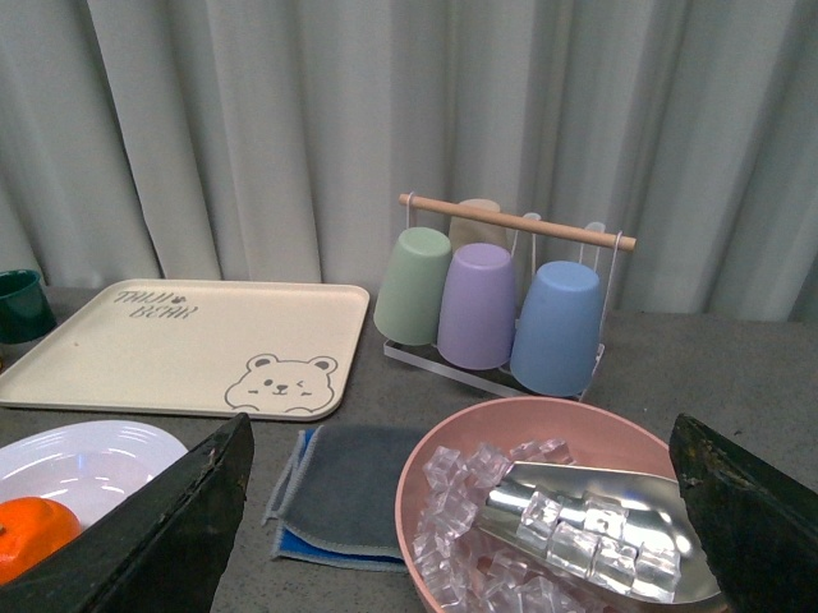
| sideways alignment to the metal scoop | Right: 13.9 centimetres |
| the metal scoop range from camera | 30.0 centimetres |
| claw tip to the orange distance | 37.2 centimetres |
